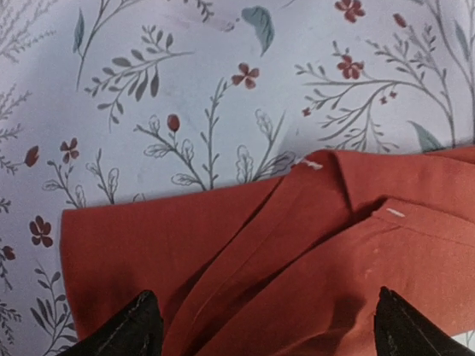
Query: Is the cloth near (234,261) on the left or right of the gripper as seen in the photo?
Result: left
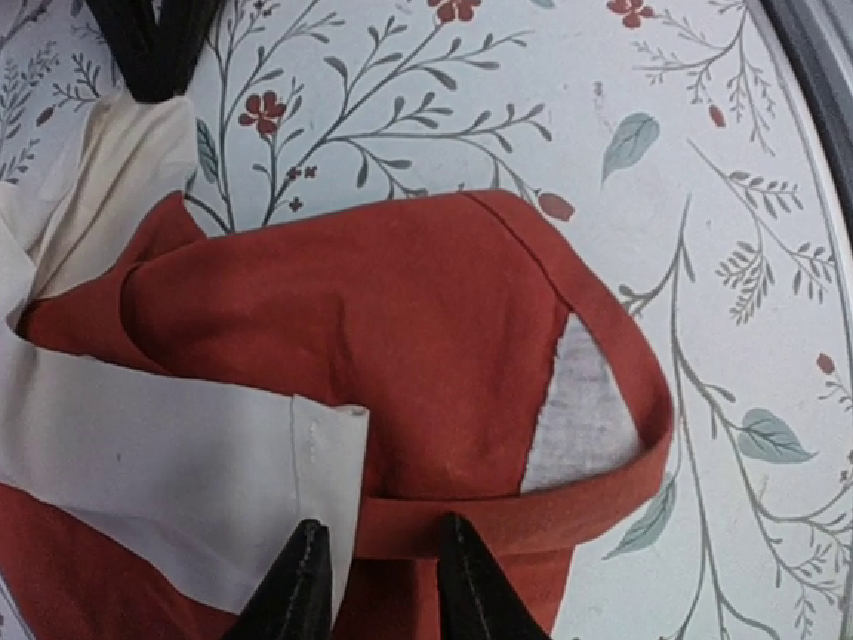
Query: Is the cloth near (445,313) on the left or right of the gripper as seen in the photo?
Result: right
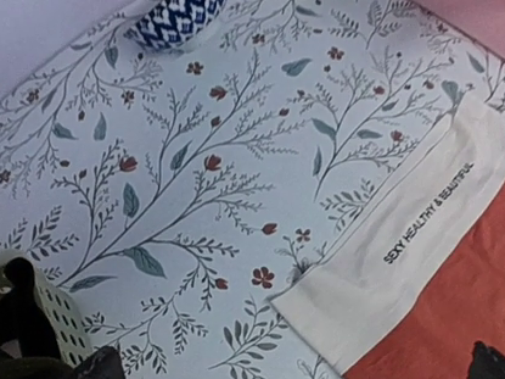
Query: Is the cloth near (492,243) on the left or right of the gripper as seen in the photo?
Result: right
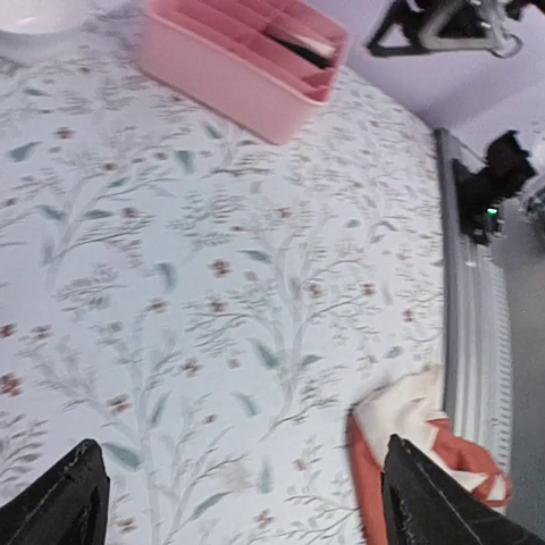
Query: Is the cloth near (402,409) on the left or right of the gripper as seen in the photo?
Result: right
